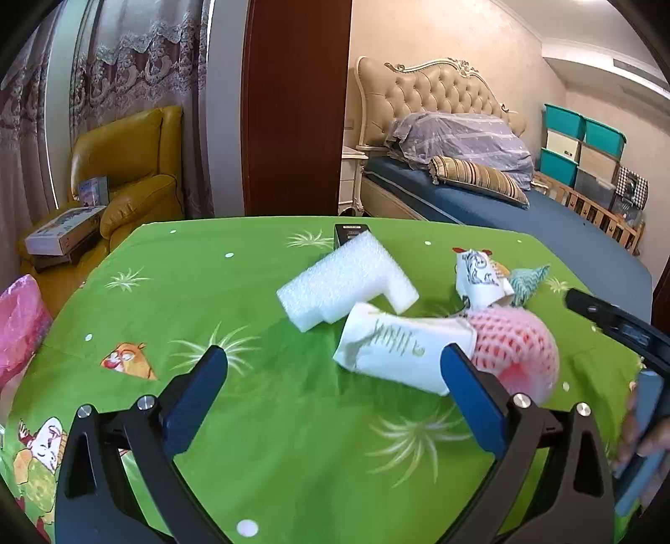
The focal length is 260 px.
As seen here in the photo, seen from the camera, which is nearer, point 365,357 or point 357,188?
point 365,357

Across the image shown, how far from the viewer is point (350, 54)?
4.334 ft

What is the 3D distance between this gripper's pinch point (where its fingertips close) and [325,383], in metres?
0.060

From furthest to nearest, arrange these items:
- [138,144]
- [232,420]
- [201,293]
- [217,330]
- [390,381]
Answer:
1. [138,144]
2. [201,293]
3. [217,330]
4. [390,381]
5. [232,420]

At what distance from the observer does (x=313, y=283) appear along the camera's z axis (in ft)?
0.581

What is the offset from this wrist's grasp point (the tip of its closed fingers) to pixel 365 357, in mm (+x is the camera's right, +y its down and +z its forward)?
(21, 21, 37)

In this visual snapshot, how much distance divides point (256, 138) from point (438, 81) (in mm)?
1846

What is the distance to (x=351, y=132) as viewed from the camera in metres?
1.702

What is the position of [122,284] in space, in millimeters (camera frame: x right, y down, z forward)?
(-265, 12, 241)

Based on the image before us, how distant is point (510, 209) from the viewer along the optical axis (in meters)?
0.996

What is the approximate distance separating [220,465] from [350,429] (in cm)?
8.7

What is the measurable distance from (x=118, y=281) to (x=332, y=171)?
591 mm

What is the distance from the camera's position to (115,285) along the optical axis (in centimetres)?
23.9

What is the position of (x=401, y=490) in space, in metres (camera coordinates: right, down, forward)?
(0.039, 0.126, 0.108)

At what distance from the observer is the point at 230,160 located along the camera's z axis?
1.294 m

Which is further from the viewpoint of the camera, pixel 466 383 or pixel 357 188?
pixel 357 188

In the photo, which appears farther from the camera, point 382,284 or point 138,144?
point 138,144

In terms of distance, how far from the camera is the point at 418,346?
0.500 feet

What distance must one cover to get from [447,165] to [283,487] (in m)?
1.373

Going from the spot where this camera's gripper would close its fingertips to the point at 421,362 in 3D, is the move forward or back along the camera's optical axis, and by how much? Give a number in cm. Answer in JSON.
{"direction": "forward", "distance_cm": 2.2}

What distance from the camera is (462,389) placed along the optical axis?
0.279 ft

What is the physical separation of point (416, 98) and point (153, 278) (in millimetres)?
2060

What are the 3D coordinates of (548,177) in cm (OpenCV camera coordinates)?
(261.4, -120.3, 219.4)

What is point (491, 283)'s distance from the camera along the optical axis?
198mm

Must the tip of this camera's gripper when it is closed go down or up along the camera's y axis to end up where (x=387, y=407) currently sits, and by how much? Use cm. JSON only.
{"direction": "down", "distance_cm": 5.6}

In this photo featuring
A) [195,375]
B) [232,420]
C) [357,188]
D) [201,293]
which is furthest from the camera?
[357,188]

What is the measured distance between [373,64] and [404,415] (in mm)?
2013
